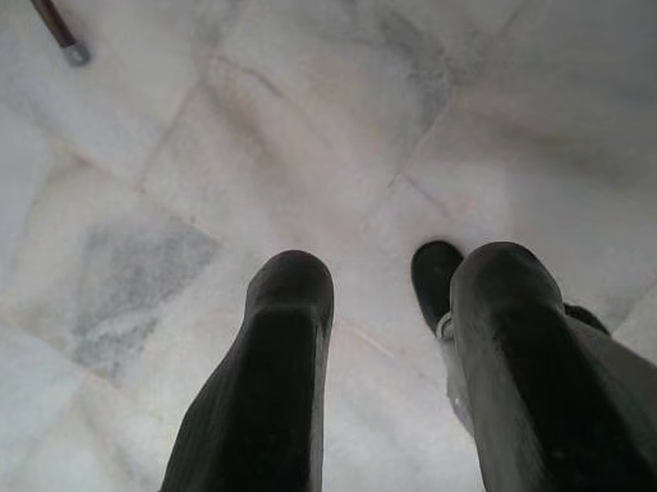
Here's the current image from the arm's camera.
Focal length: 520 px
| larger camera distance the surface at 217,240 or the surface at 313,257 | The surface at 217,240. |
| viewer distance to the surface at 77,50 | 24 in. |
| the surface at 651,353 depth value | 21 in. |
| the surface at 129,382 distance from lens | 25 in. |
| measured distance the surface at 217,240 to the surface at 129,382 | 8 in. |
